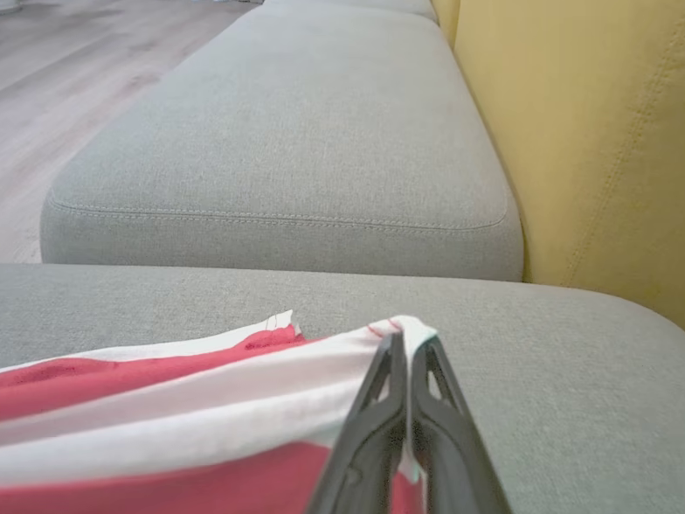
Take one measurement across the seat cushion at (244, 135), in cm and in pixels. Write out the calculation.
Actual span ≈ 50.5 cm
Edge pixels: (103, 130), (491, 145)
Apparent span = sqrt((491 - 103)^2 + (145 - 130)^2) = 388 px
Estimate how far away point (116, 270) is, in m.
0.33
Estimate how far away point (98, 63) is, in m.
1.75
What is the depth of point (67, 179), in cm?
46.3
